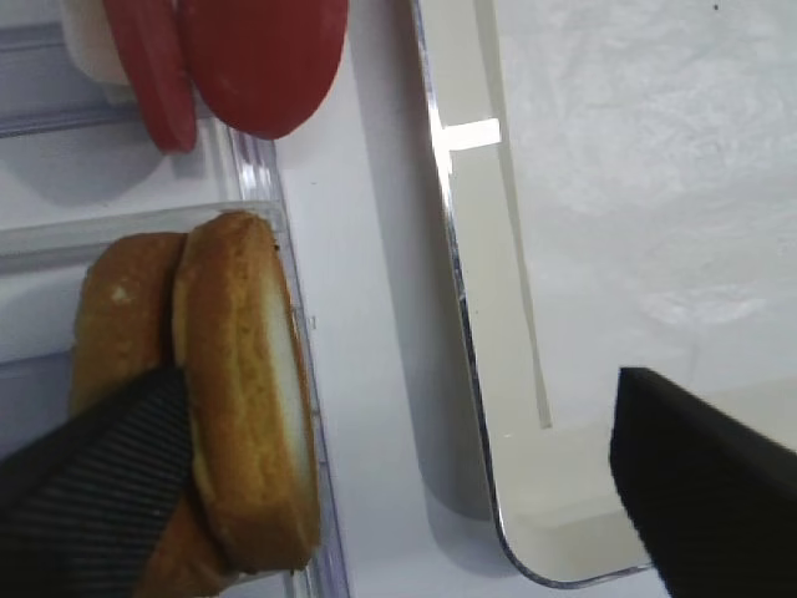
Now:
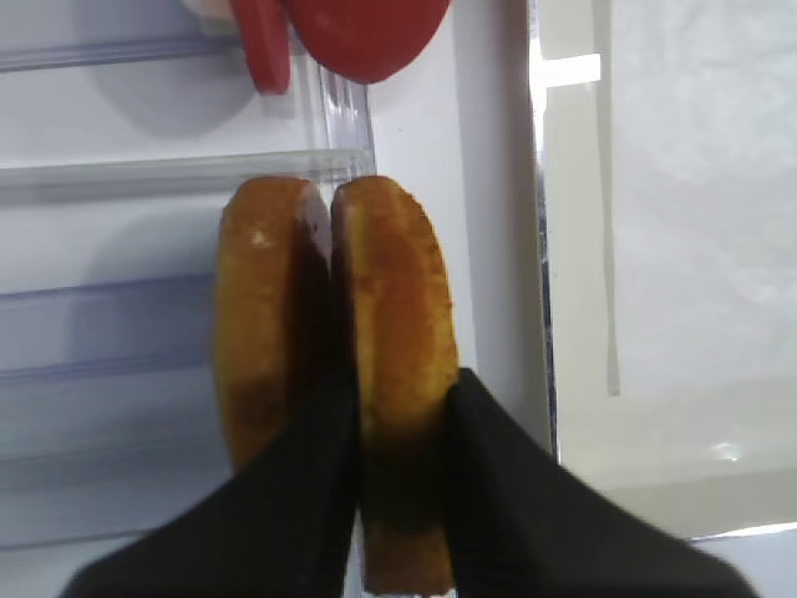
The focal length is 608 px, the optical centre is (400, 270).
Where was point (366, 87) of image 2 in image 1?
[273, 143]
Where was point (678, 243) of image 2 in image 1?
[587, 273]
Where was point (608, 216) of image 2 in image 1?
[520, 252]
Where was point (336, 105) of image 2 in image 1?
[248, 163]
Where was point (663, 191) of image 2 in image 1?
[567, 225]
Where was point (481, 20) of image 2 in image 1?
[381, 77]
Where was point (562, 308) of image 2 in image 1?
[486, 344]
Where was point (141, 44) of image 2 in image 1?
[45, 115]
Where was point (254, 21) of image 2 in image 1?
[148, 80]
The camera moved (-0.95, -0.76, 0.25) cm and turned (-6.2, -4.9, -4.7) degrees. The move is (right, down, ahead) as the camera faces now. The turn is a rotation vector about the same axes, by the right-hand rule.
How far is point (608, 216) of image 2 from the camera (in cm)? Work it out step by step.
Same point in image 1: (520, 252)
Lens distortion: small
Corrected for the turn = (520, 252) rotated by (6.2, 4.9, 4.7) degrees = (580, 197)
Shift in x = 580 - 608 = -28 px
Pixels from centre = 580 - 400 = 180 px
Depth = (focal length × move right - pixels from centre × move ahead) / shift = (608 × (-0.95) - 180 × 0.25) / (-28) = (-577.6 - 45) / (-28) = -622.6 / (-28) = 22.2 cm
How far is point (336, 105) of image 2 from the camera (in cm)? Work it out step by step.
Same point in image 1: (248, 163)
Lens distortion: small
Corrected for the turn = (248, 163) rotated by (6.2, 4.9, 4.7) degrees = (311, 86)
Shift in x = 311 - 336 = -25 px
Pixels from centre = 311 - 400 = -89 px
Depth = (focal length × move right - pixels from centre × move ahead) / shift = (608 × (-0.95) - (-89) × 0.25) / (-25) = (-577.6 - (-22.25)) / (-25) = -555.35 / (-25) = 22.2 cm
